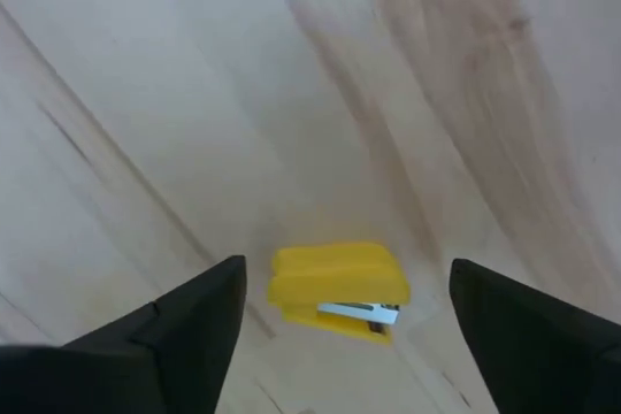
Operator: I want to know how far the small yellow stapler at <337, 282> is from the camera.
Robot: 96 millimeters.
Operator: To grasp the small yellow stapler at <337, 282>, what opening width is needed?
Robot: 25 millimeters.
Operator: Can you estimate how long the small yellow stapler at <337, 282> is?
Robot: 37 millimeters.
